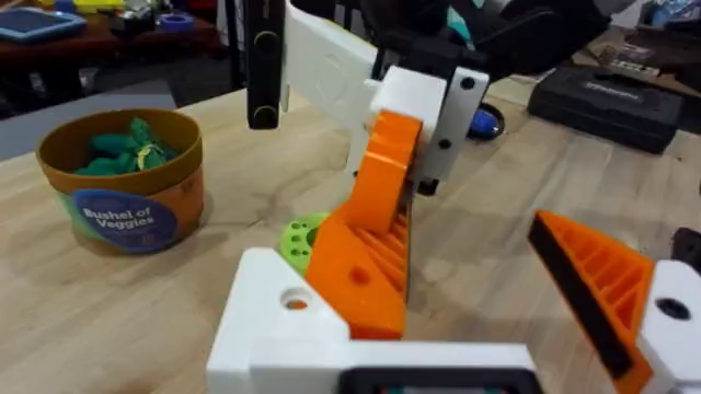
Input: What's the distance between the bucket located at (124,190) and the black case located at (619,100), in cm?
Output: ~74.5 centimeters
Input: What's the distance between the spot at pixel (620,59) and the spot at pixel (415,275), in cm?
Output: ~137.7 centimeters
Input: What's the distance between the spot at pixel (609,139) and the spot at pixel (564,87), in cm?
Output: ~12.2 centimeters
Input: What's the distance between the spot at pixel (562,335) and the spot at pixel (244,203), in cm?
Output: ~34.3 centimeters
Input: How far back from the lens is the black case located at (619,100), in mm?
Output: ~672 millimeters
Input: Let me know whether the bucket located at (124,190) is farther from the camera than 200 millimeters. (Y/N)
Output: Y
